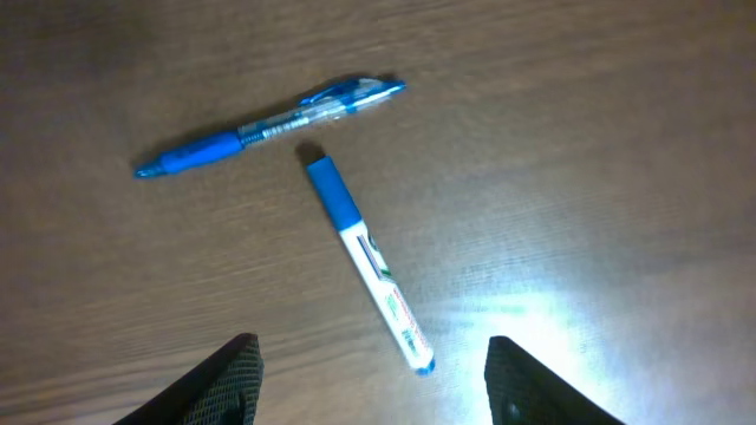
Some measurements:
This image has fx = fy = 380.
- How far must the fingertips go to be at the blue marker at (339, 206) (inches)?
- roughly 4.4 in
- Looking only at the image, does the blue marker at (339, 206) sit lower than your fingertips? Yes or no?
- no
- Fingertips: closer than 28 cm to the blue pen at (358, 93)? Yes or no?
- yes
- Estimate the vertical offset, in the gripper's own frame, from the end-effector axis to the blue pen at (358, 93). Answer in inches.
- 1.8 in up
